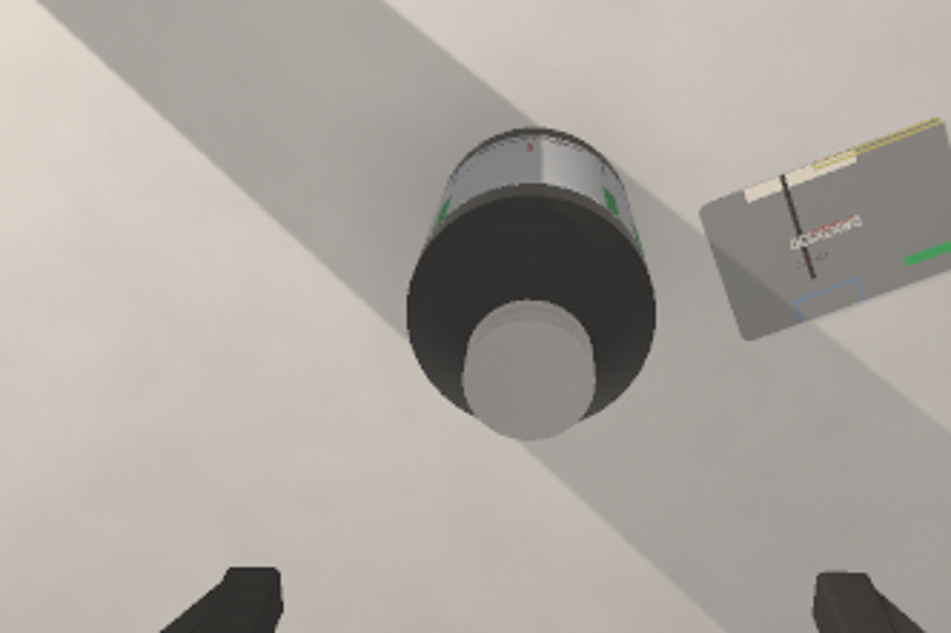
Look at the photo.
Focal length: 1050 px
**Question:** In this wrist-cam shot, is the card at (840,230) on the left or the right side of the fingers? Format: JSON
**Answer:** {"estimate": "right"}

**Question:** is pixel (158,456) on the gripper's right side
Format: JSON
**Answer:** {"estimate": false}

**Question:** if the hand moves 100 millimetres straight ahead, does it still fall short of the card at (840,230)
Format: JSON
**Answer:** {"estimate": true}

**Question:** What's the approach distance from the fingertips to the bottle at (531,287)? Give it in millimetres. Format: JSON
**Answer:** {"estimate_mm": 119}

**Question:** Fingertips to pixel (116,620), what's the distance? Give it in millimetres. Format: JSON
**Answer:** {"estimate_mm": 341}

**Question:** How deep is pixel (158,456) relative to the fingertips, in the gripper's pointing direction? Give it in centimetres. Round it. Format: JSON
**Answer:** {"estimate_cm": 24}

